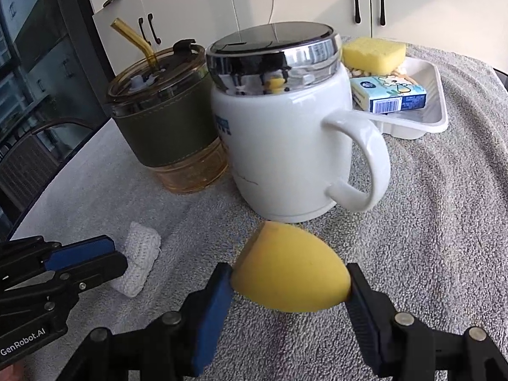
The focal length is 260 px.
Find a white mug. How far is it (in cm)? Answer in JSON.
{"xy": [286, 146], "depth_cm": 13.3}
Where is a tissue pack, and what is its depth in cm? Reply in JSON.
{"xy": [388, 97], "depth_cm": 23.9}
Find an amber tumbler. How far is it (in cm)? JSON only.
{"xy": [167, 129], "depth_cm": 16.2}
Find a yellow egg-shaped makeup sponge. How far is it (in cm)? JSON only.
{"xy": [290, 276], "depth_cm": 9.7}
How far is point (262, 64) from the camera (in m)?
0.106
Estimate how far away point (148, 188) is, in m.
0.235
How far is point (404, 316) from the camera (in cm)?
7.6
